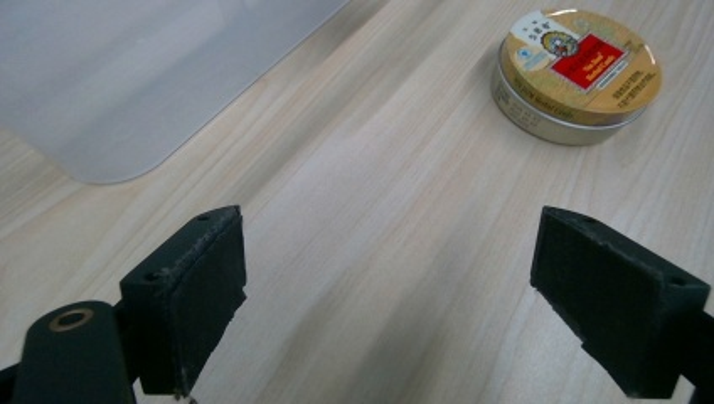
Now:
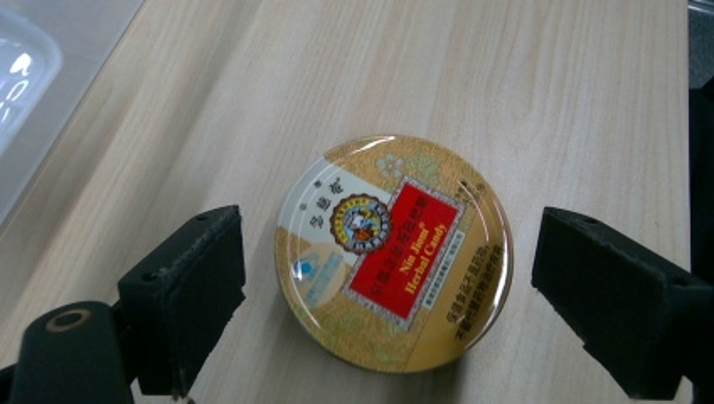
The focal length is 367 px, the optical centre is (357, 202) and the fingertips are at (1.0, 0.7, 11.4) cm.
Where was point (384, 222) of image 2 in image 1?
[574, 46]
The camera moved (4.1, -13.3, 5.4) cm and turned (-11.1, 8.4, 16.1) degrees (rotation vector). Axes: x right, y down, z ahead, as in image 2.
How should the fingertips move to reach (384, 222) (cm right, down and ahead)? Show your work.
Match in image 1: (574, 46)
Lens distortion: small
With the camera's turn undone = (574, 46) rotated by (11.1, -8.4, -16.1) degrees = (466, -84)
Shift in y = -84 − 222 = -306 px
Pixels from centre = -84 − 202 = -286 px
Depth = (focal length × move down − pixels from centre × move ahead) / shift = (367 × (-13.3) − (-286) × 5.4) / (-306) = (-4881.1 − (-1544.4)) / (-306) = -3336.7 / (-306) = 10.9 cm
Right of the camera = (x − centre x) × depth / focal length = (384 − 357) × 10.9 / 367 = 0.8 cm
Down from the camera = (y − centre y) × depth / focal length = (222 − 202) × 10.9 / 367 = 0.6 cm
From the fingertips = (right, down, depth) − fingertips = (0.8, 0.6, 10.9) − (1.0, 0.7, 11.4) = (-0.2, -0.1, -0.5) cm
Between the fingers? yes
